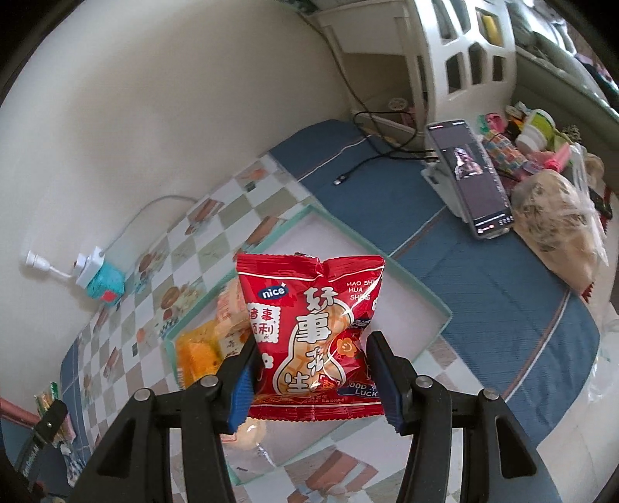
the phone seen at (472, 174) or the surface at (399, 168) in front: The phone seen at (472, 174).
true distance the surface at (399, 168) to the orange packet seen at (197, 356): 14.8 inches.
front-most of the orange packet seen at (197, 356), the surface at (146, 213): The orange packet seen at (197, 356).
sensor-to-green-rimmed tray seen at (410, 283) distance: 9.0 inches.
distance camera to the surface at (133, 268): 18.3 inches.
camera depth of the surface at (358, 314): 3.8 inches.
